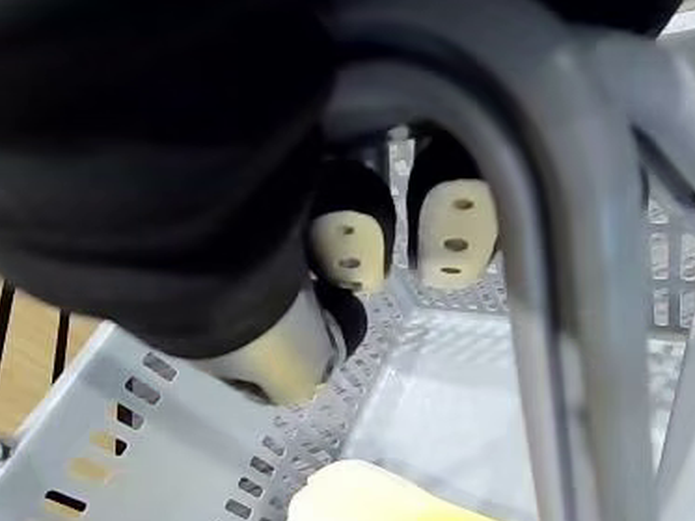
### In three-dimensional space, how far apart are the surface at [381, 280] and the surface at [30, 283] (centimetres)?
5.4 cm

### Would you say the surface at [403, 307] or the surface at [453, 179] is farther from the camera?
the surface at [403, 307]

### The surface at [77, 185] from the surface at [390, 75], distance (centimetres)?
3.4 cm

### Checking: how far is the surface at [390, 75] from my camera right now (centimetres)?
6.2 cm

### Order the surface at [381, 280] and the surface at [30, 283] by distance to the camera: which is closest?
the surface at [30, 283]

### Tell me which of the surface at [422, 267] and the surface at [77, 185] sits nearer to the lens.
the surface at [77, 185]

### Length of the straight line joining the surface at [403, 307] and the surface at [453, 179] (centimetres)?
30.7 cm

